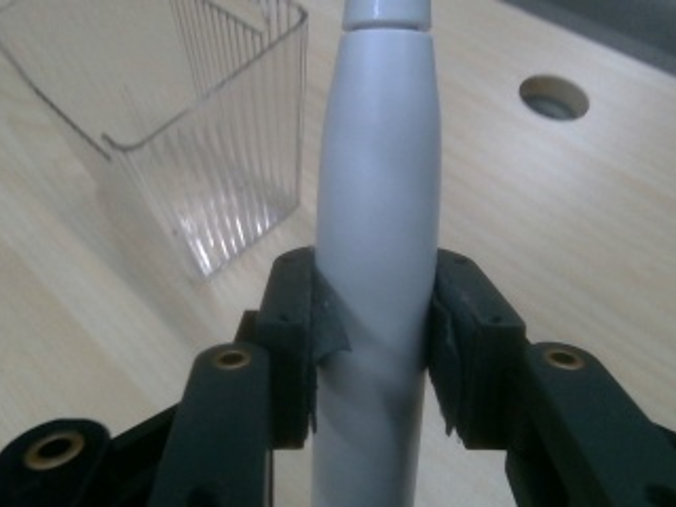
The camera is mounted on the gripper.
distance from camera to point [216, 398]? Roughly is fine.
about 6 cm
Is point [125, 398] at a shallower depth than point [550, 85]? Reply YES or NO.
YES
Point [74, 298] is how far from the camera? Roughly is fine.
about 24 cm
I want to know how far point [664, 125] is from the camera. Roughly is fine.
about 33 cm
